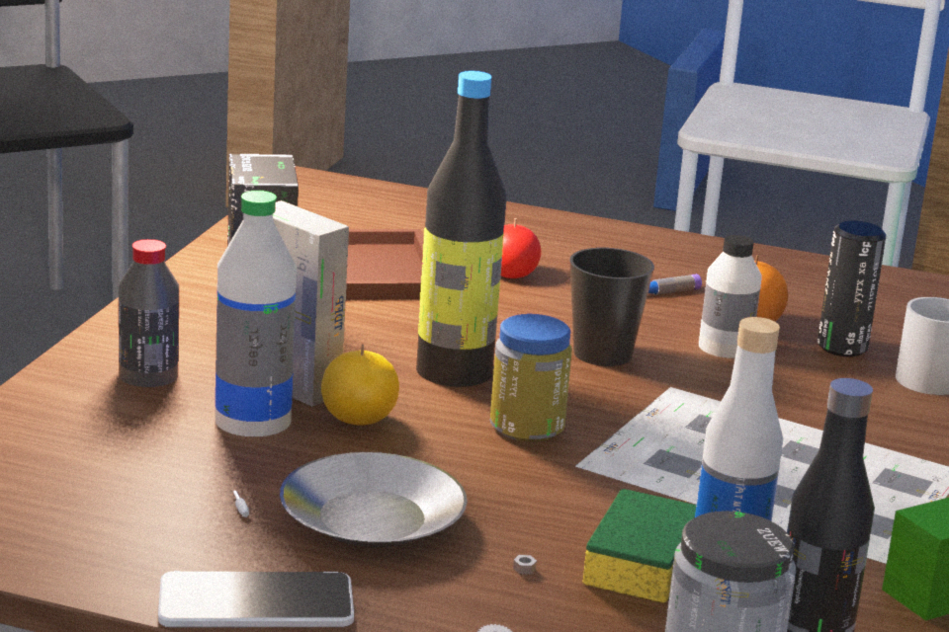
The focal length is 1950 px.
(1) Distance of the bottle @ column 148, row 319 from the lens? Answer in a sentence.
Solution: The bottle @ column 148, row 319 lies at roughly 6.0 ft from the camera.
(2) The plate @ column 373, row 498 is how far from the camera? Answer in a sentence.
Solution: Along the camera's viewing axis, the plate @ column 373, row 498 is 5.5 ft out.
(3) Give the depth of the phone @ column 255, row 599 relative to the camera. Answer in a sentence.
Solution: The camera sees the phone @ column 255, row 599 at a depth of 4.9 ft.
(4) Work out how far the bottle @ column 148, row 319 is from point column 507, row 308. Answer in a sentence.
Solution: The direct distance between the bottle @ column 148, row 319 and point column 507, row 308 works out to 1.4 ft.
